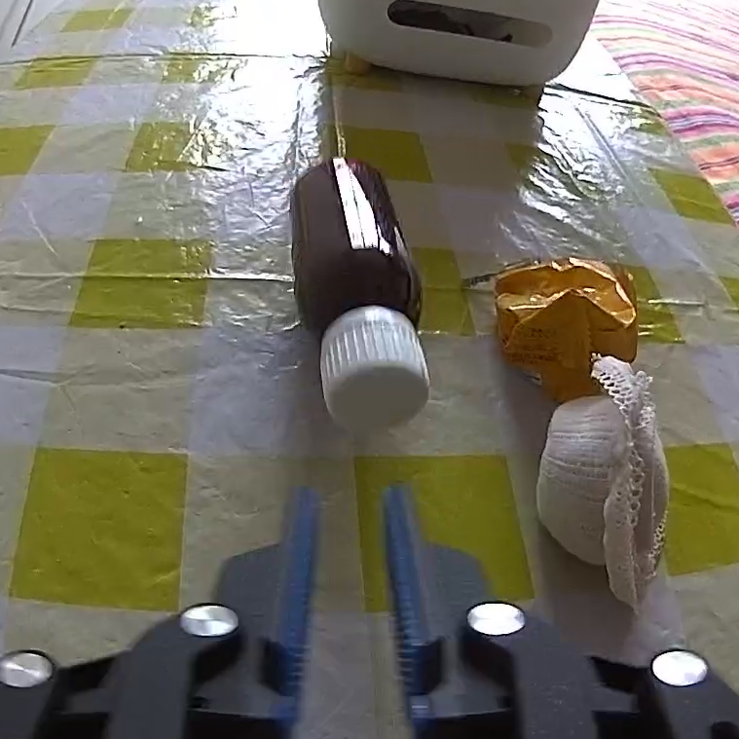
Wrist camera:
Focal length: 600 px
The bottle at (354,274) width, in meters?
0.041 meters
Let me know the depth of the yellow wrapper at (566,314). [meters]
0.202 meters
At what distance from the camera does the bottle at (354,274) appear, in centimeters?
18.9 centimeters
